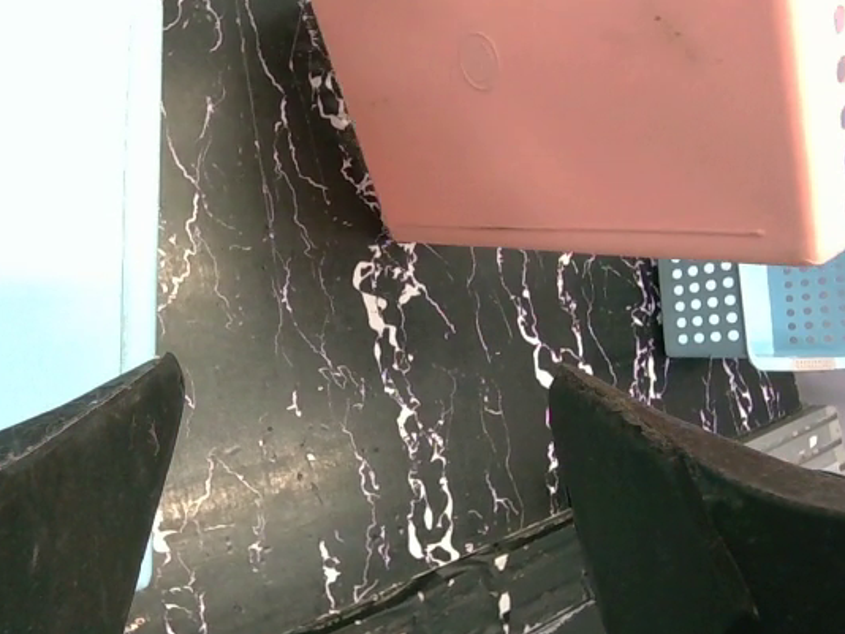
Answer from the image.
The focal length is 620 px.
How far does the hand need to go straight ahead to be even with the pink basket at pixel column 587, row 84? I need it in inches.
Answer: 5.2 inches ahead.
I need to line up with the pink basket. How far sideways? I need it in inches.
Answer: Close to 3.3 inches right.
